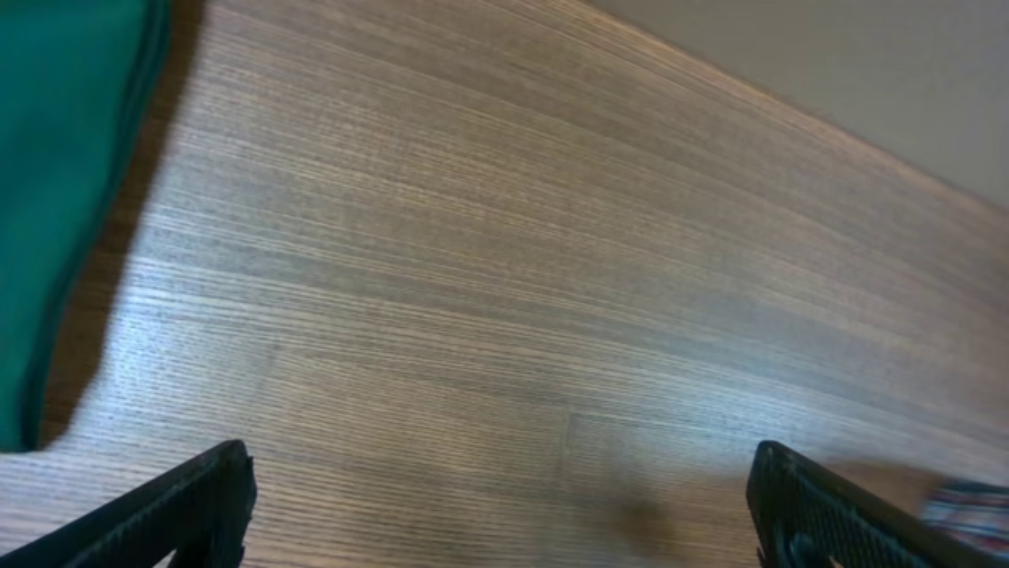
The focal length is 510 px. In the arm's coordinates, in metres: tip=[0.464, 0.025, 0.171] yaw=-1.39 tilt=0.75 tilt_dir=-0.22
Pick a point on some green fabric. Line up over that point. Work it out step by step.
Green fabric: pixel (82, 46)
Going straight down, the gripper lands at: (381, 424)
Error right in the picture ≈ -0.137 m
Error up in the picture ≈ 0.154 m
Picture right, in the arm's axes = (cos(yaw), sin(yaw)) = (cos(-1.39), sin(-1.39)) = (0.180, -0.984)
Picture up, in the arm's axes = (-sin(yaw), cos(yaw)) = (0.984, 0.180)
Move = error right × picture right + error up × picture up = -0.137 × (0.180, -0.984) + 0.154 × (0.984, 0.180) = (0.127, 0.163) m
New position = tip + move = (0.464, 0.025) + (0.127, 0.163) = (0.591, 0.188) m
Length of the move = √(0.127² + 0.163²) = 0.207 m
Already lined up (within 0.02 m)? 0.207 ≥ 0.02, so no
